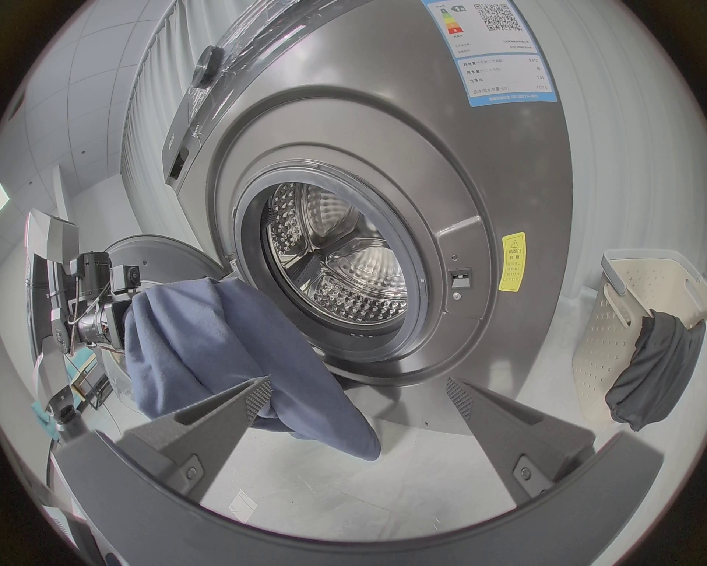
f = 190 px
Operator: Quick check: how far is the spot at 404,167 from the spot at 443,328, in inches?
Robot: 6.9 inches
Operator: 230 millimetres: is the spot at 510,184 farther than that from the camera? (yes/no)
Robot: No
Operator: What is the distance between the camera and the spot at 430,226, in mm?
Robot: 156 millimetres
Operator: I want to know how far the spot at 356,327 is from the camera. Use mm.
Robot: 383 millimetres
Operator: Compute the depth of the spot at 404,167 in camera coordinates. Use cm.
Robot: 13.7 centimetres
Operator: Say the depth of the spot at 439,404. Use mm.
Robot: 298 millimetres
